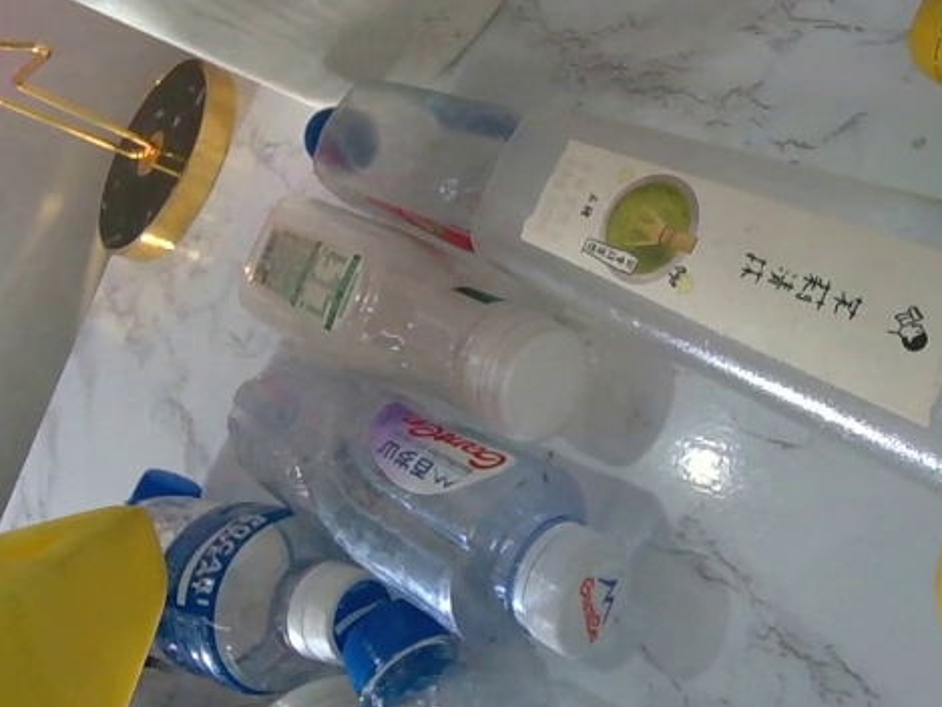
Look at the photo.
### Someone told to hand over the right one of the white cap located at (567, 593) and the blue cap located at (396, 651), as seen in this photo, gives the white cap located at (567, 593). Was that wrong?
No.

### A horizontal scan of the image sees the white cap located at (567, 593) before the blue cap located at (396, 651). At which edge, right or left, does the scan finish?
Left.

